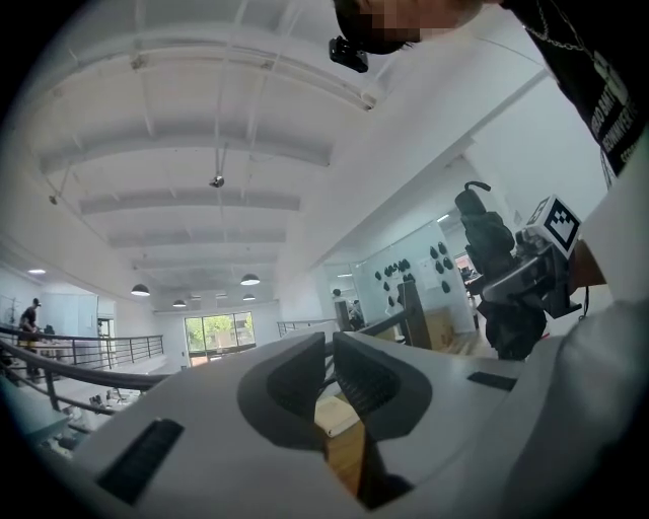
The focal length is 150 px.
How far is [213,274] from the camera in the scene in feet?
16.66

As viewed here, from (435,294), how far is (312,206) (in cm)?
303.1

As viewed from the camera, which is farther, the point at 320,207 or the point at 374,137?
the point at 320,207

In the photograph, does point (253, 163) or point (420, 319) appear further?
point (253, 163)

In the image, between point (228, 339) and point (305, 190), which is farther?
point (228, 339)

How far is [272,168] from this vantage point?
2366mm

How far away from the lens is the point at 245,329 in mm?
5525

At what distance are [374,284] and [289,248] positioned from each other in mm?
2554

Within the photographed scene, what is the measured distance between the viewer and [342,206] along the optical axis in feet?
7.04

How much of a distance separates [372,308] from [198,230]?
5055 mm

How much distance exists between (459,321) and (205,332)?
26.428 feet

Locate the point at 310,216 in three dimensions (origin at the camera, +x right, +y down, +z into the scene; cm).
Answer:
(-28.7, -87.3, 304.1)

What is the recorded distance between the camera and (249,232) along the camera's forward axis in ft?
13.21

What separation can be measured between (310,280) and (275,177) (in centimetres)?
236.1

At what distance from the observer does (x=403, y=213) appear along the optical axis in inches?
118.48

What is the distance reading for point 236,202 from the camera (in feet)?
9.13

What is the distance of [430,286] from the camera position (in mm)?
2721

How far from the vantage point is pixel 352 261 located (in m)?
4.32

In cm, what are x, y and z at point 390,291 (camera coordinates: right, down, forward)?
(161.6, 79.2, 353.8)

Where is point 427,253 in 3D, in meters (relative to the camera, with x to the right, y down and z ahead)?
(2.074, -0.107, 2.764)

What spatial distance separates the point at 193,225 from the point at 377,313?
17.104 ft

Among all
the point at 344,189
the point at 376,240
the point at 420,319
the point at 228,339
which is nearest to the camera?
the point at 420,319

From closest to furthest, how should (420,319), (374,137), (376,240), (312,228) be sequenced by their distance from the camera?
1. (420,319)
2. (374,137)
3. (312,228)
4. (376,240)
